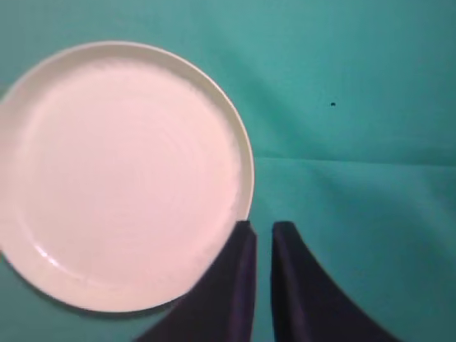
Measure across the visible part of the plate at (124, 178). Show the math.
True span ~ 19.8 cm
Opposite edges: (127, 42), (127, 311)
Span in the image = 311 - 42 = 269 px
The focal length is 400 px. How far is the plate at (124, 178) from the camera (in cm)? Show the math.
Distance = focal length * true span / span in the image = 400 * 19.8 / 269 = 29.4 cm
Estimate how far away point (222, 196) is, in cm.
31.6
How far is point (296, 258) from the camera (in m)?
0.092
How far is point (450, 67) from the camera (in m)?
0.334
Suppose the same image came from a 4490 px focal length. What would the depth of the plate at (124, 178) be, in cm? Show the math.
Distance = focal length * true span / span in the image = 4490 * 19.8 / 269 = 330.5 cm
